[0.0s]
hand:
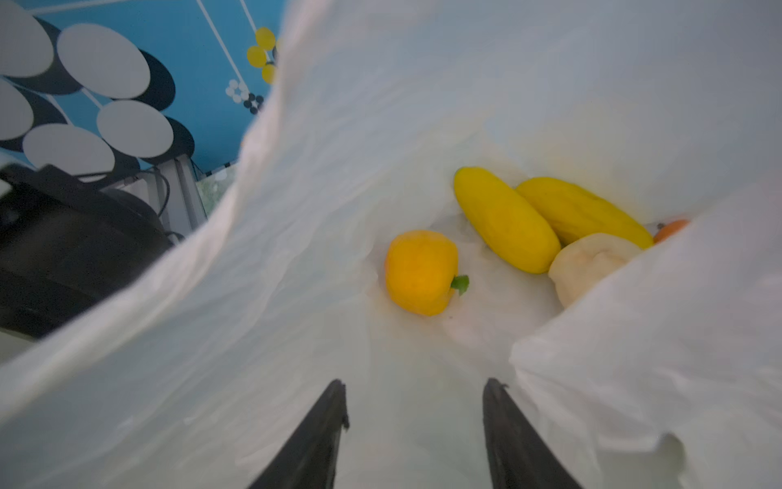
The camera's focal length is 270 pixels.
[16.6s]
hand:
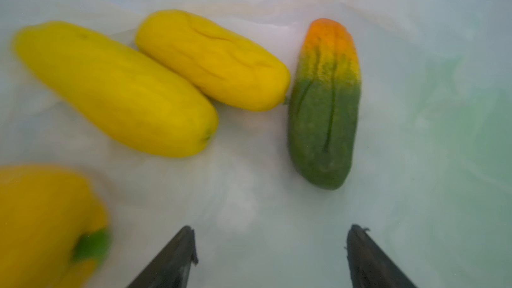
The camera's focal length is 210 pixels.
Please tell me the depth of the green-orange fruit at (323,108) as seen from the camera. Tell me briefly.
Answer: The green-orange fruit at (323,108) sits about 16 cm away.
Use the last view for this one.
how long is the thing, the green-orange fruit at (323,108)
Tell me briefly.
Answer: Approximately 13 cm.
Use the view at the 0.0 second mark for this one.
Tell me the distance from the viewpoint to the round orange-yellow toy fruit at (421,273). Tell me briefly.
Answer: Approximately 21 cm.
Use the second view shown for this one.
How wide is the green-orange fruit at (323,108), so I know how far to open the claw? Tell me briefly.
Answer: Around 5 cm, I'd say.
